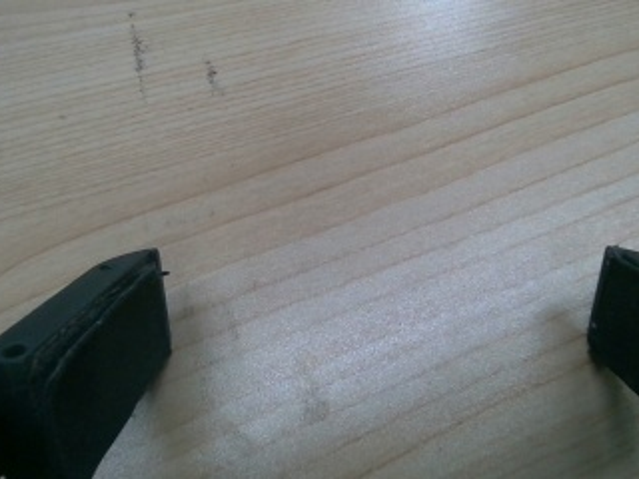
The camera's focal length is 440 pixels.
The surface at (220, 40) is how far from the camera? Answer in a sentence. In this image, the depth of the surface at (220, 40) is roughly 142 millimeters.
Depth check: which is nearer the camera, the surface at (626, 200) or the surface at (310, 70)? Answer in a sentence. For the surface at (626, 200) versus the surface at (310, 70), closer to the camera is the surface at (626, 200).
What's the range from the camera to the surface at (138, 182)? Answer in a sentence. Relative to the camera, the surface at (138, 182) sits at a depth of 119 millimeters.
how far away is the surface at (350, 144) from the camera in this shot
Answer in a sentence. The range from the camera to the surface at (350, 144) is 121 millimeters.
What is the depth value of the surface at (436, 254)? Answer in a sentence. The surface at (436, 254) lies at roughly 106 millimeters from the camera.
From this vantage point, how far off is the surface at (254, 244)? Answer in a sentence. Looking through the camera, the surface at (254, 244) is about 109 millimeters away.
